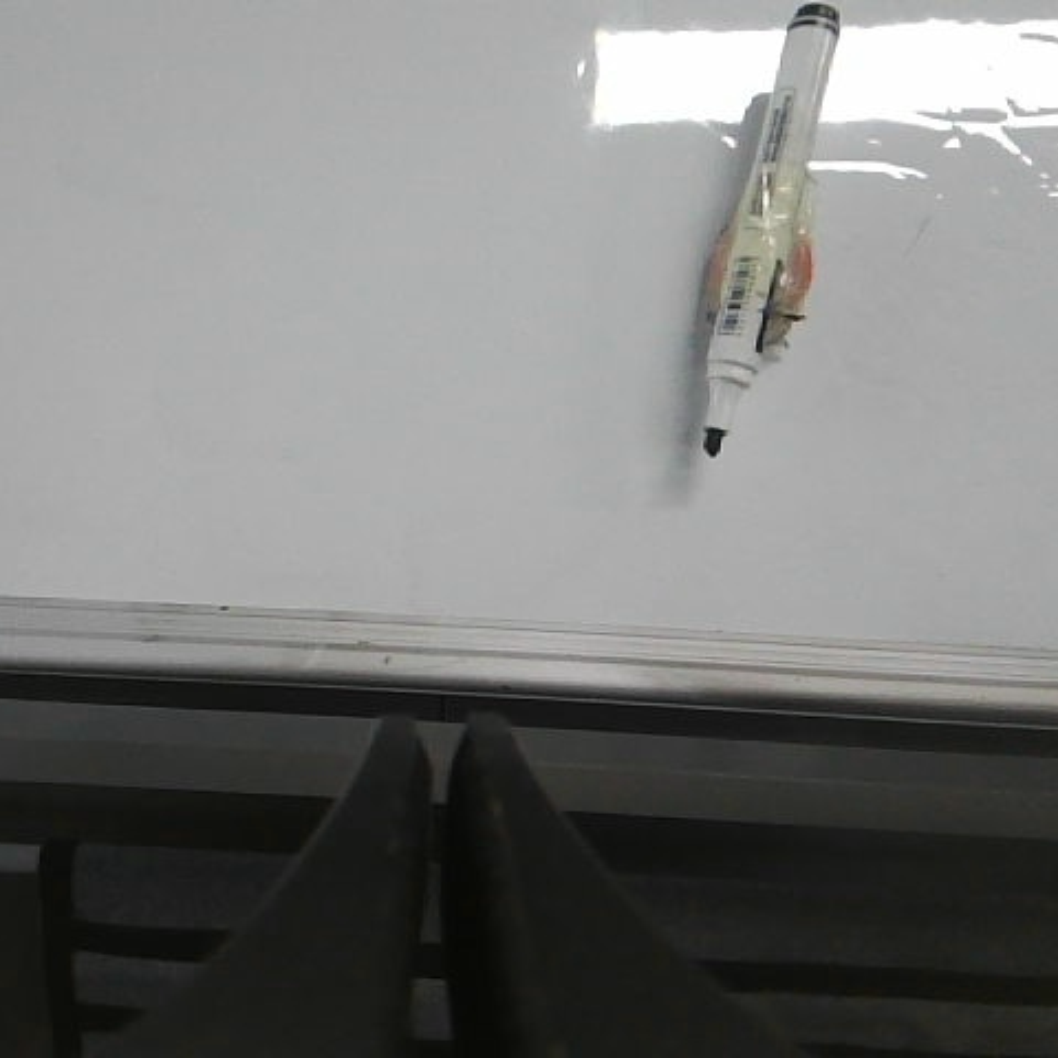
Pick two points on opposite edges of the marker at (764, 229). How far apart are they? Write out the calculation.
Physical size ≈ 2.5 cm
Endpoints: (727, 225), (810, 234)
Apparent size = √((810 - 727)² + (234 - 225)²) = 83 px
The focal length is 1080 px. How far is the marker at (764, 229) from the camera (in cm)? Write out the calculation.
Depth = focal length · physical size / apparent size = 1080 · 2.5 / 83 = 32.5 cm
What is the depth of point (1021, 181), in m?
0.34
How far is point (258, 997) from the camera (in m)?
0.07
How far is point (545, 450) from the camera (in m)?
0.32
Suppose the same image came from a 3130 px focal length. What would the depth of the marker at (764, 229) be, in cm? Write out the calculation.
Depth = focal length · physical size / apparent size = 3130 · 2.5 / 83 = 94.3 cm
